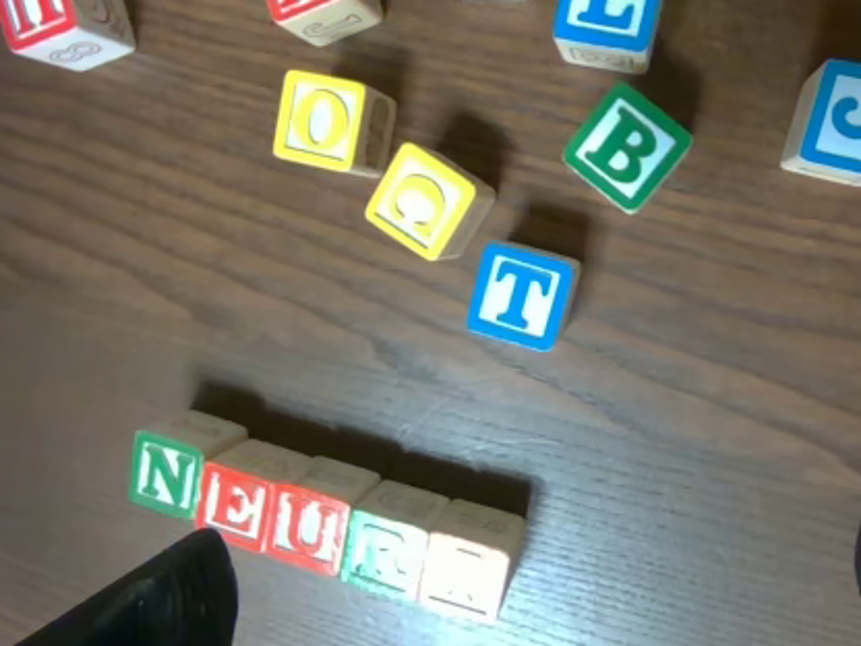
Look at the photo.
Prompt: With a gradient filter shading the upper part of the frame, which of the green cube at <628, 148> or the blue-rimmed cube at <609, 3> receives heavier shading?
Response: the blue-rimmed cube

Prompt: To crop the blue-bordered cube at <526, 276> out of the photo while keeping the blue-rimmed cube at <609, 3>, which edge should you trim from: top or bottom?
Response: bottom

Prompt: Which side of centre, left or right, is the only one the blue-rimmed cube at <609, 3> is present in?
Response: right

